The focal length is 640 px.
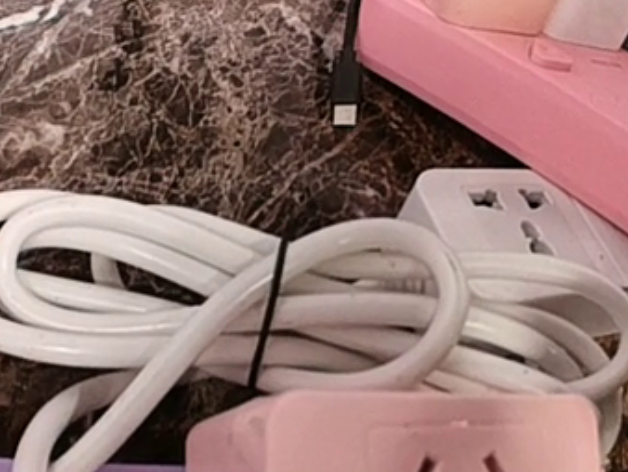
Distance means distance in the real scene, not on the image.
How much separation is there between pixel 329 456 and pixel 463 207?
0.360 feet

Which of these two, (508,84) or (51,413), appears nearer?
(51,413)

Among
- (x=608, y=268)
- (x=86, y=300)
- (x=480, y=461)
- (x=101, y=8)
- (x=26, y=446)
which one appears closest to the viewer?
(x=480, y=461)

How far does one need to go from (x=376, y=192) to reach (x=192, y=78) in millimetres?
71

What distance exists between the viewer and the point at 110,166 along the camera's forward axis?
18.3cm

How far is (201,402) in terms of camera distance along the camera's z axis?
0.542 feet

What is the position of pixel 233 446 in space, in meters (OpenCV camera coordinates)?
(-0.012, 0.029, 0.086)

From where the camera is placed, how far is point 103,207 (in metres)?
0.142

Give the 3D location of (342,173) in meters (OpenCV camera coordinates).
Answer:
(0.009, -0.020, 0.206)

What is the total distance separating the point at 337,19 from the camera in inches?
9.10

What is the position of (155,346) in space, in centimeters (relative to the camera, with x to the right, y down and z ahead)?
(-3.4, 2.3, 13.2)

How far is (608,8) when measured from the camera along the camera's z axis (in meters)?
0.193

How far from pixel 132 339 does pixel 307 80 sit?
0.388 ft

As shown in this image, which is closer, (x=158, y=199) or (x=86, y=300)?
(x=86, y=300)

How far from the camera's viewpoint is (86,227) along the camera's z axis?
0.465 feet

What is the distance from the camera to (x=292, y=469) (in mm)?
76

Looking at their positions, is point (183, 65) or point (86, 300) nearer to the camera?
point (86, 300)

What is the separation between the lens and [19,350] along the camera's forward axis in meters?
0.127

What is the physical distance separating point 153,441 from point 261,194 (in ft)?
0.261

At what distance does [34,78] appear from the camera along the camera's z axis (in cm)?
18.5

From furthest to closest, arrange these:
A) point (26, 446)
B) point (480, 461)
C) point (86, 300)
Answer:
point (86, 300)
point (26, 446)
point (480, 461)

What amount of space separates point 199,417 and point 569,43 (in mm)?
168
